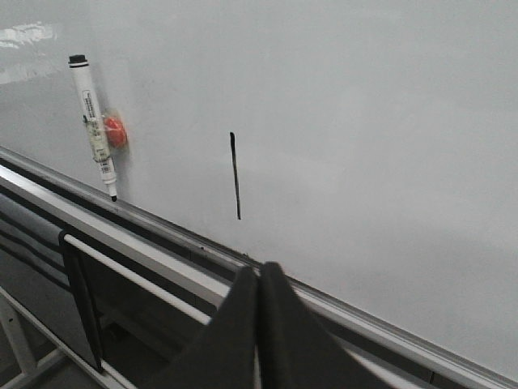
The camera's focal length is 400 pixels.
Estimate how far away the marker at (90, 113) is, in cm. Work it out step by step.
True size ≈ 13.4 cm
Edge pixels: (76, 55), (113, 200)
Apparent size = √((113 − 76)² + (200 − 55)²) = 150 px
Distance from the camera = focal length × true size ÷ apparent size = 400 × 13.4 ÷ 150 = 35.7 cm
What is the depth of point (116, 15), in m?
0.310
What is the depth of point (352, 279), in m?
0.272
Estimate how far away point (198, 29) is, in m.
0.266
